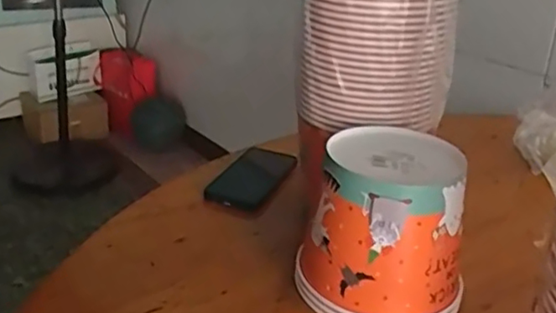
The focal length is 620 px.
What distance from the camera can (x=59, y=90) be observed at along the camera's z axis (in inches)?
98.18

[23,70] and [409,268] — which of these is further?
[23,70]

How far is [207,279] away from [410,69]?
29.7 cm

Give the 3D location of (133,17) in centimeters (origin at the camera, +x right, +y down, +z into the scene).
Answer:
(-61.2, -59.1, 257.1)

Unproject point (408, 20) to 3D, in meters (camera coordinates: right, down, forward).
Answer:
(0.127, -0.133, 0.609)

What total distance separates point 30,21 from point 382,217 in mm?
2525

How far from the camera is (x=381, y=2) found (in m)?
0.608

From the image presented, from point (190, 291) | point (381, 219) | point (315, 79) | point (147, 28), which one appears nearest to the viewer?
point (381, 219)

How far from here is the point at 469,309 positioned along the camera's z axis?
623 mm

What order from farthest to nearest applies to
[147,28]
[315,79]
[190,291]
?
1. [147,28]
2. [315,79]
3. [190,291]

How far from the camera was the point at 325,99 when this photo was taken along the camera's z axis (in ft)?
2.222

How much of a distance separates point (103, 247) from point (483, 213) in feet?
1.527

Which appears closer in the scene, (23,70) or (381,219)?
(381,219)

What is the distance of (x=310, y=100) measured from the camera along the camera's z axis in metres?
0.686

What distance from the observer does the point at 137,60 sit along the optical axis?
2707 mm

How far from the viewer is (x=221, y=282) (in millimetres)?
633

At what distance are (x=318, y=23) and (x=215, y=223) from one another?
0.267 meters

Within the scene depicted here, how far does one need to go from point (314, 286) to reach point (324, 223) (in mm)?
66

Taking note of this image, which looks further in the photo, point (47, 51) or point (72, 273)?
point (47, 51)

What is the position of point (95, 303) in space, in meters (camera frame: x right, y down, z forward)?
(-0.176, 0.141, 0.590)

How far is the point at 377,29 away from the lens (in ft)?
2.033

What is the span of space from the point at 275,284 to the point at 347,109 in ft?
0.656

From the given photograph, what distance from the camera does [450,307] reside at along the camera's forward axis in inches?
23.98
